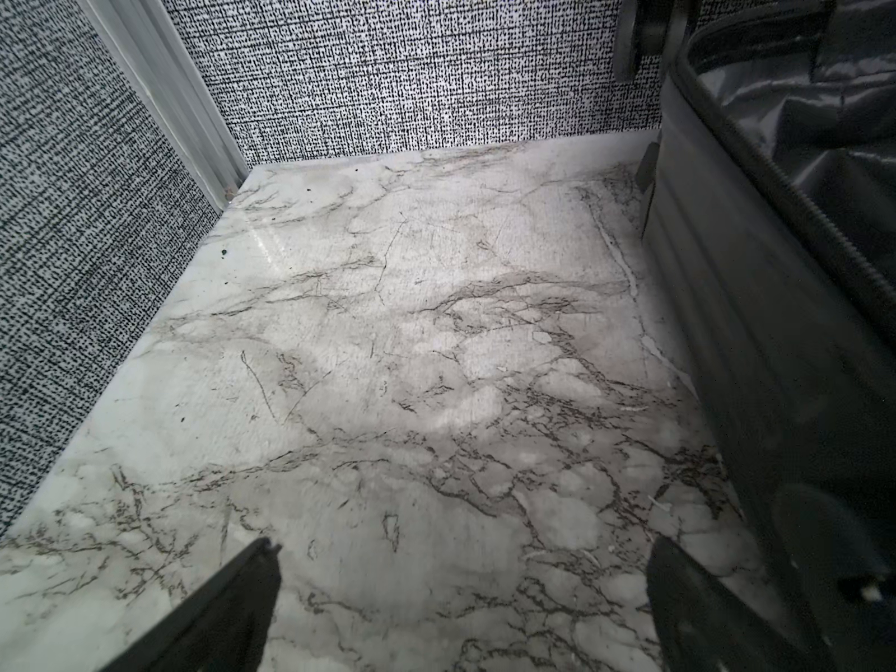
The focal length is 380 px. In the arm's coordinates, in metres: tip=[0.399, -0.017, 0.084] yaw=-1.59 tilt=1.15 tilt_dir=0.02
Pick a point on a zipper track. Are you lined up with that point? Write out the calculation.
Zipper track: pixel (880, 302)
Going straight down, the gripper lands at: (470, 599)
Error right in the picture: about 0.102 m
Error up in the picture: about 0.040 m
Picture right, in the arm's axes = (cos(yaw), sin(yaw)) = (cos(-1.59), sin(-1.59)) = (-0.019, -1.000)
Picture up, in the arm's axes = (-sin(yaw), cos(yaw)) = (1.000, -0.019)
Move = error right * picture right + error up * picture up = 0.102 * (-0.019, -1.000) + 0.040 * (1.000, -0.019) = (0.038, -0.103) m
Target = tip + move = (0.399, -0.017) + (0.038, -0.103) = (0.437, -0.120) m
Distance to move = sqrt(0.038^2 + (-0.103)^2) = 0.110 m
Lined up (within 0.02 m)? 0.110 >= 0.02, so no
